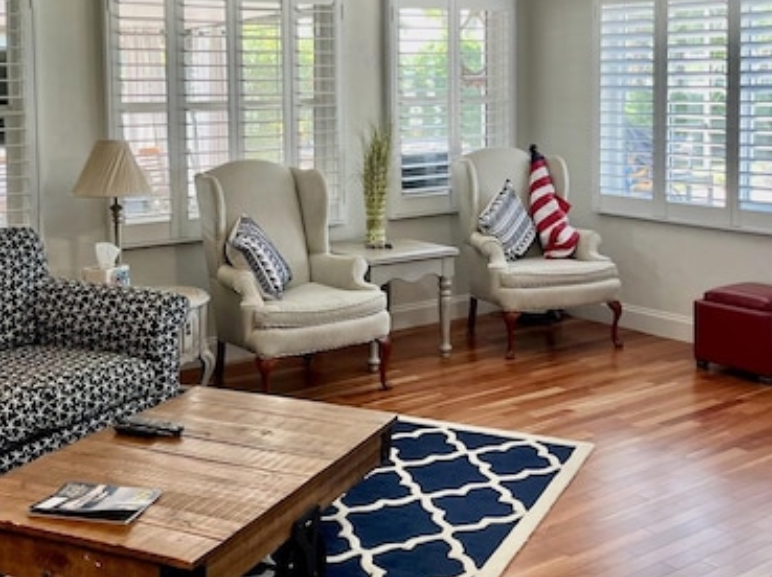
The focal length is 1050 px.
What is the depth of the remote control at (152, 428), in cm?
314.6
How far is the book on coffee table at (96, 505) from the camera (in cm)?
259.0
